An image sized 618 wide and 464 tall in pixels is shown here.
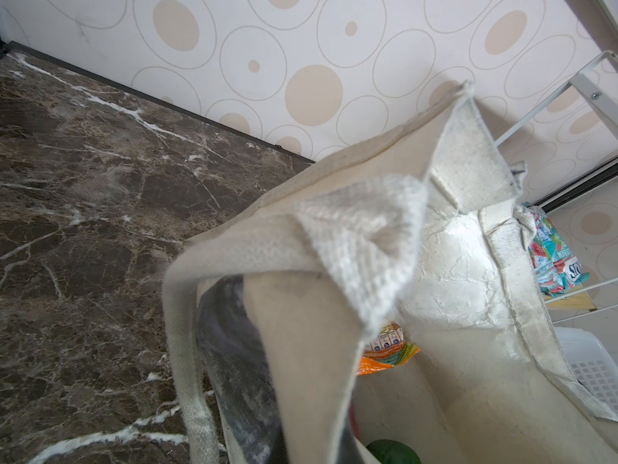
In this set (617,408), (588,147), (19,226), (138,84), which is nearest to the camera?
(19,226)

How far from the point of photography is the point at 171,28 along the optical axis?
36.5 centimetres

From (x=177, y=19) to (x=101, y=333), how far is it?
37.9 centimetres

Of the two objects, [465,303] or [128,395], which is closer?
[128,395]

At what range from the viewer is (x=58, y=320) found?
0.751 ft

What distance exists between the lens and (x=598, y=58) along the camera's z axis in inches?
11.12

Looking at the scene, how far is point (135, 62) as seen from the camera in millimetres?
393

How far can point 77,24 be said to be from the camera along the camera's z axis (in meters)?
0.352

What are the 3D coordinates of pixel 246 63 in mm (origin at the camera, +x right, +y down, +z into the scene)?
(-99, -248, 412)

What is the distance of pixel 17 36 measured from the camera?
35.5 cm

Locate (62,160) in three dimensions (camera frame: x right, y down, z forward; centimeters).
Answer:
(-27.9, -7.6, 29.7)

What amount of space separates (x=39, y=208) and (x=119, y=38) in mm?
255

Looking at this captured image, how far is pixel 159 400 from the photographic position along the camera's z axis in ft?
0.772

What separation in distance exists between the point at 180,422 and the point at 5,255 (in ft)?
0.687

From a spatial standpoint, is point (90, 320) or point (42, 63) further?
point (42, 63)

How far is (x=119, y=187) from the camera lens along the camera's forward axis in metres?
0.313

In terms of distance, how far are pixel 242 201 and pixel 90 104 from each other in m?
0.226
